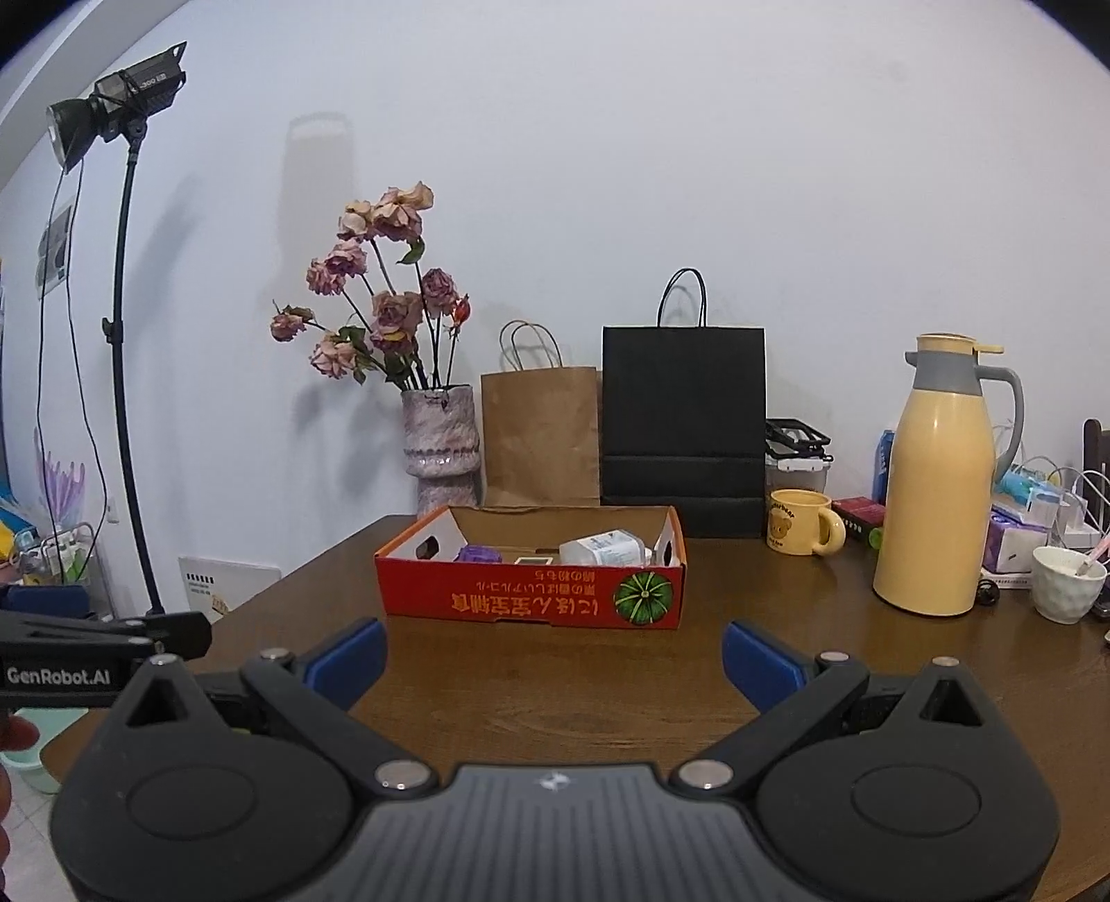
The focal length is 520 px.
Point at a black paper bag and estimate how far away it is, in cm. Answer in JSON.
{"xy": [684, 393], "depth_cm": 75.3}
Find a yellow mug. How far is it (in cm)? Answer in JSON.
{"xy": [799, 515], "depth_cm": 67.4}
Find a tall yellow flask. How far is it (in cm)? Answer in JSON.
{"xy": [945, 471], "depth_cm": 43.2}
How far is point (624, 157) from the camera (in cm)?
76.8
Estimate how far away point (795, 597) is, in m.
0.56
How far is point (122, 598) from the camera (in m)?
1.30
